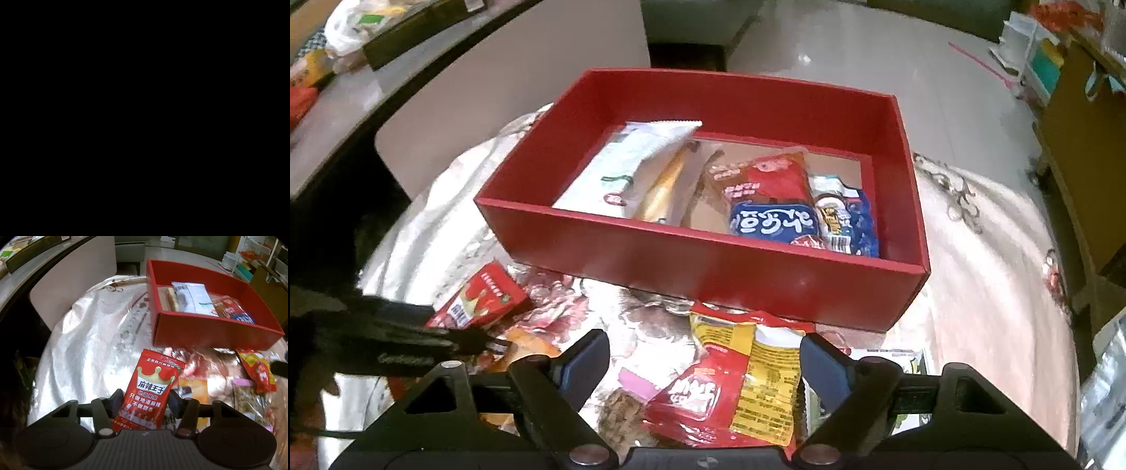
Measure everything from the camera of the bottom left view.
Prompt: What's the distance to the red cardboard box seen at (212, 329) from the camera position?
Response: It's 16.1 centimeters away.

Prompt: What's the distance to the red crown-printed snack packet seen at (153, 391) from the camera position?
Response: It's 15.0 centimeters away.

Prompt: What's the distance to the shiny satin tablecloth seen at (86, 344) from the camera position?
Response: It's 19.1 centimeters away.

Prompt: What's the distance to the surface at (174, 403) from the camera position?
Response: It's 11.7 centimeters away.

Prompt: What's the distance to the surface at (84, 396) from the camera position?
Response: It's 15.9 centimeters away.

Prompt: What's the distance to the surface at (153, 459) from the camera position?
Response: It's 4.3 centimeters away.

